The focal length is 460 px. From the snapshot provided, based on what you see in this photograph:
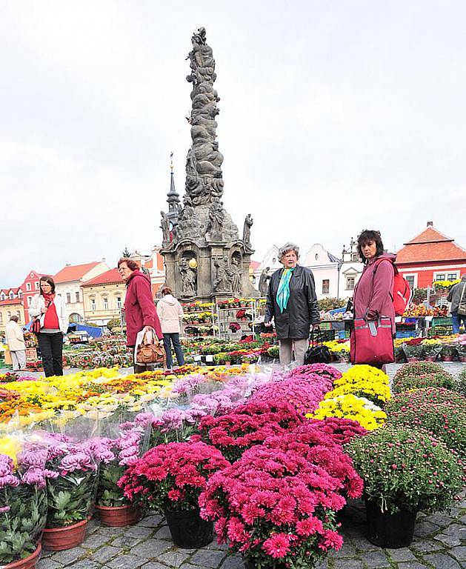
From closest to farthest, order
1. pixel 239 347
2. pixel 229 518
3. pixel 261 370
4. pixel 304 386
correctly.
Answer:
pixel 229 518 → pixel 304 386 → pixel 261 370 → pixel 239 347

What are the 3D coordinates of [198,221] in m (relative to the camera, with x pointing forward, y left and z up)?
(22.58, 1.69, 3.08)

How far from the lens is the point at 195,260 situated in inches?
862

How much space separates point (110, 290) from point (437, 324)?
49.5 meters

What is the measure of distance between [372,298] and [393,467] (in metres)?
2.65

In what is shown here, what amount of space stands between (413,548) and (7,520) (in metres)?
2.44

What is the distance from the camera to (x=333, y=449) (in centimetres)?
292

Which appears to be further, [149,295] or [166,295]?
[166,295]

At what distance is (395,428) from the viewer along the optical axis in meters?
3.30

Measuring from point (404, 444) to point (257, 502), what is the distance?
4.08 ft

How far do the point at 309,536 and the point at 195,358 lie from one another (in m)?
9.33

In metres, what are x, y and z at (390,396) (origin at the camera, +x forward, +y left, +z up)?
(4.64, -1.57, -1.12)

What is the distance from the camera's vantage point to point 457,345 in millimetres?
10383

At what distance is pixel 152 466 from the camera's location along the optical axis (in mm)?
3012

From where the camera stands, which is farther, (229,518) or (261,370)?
(261,370)

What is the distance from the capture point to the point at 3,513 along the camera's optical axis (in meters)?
2.64

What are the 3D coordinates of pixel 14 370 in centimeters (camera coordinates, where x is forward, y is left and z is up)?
(1357, 638, -252)

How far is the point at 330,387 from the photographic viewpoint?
5.07 m

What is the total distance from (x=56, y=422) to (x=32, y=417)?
0.22 meters

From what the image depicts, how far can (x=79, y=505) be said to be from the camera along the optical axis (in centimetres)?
313

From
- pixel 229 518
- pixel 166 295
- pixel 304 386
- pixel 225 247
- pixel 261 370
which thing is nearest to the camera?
pixel 229 518

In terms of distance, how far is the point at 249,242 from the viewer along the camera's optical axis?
76.2ft

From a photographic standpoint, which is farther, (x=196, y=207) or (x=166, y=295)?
(x=196, y=207)
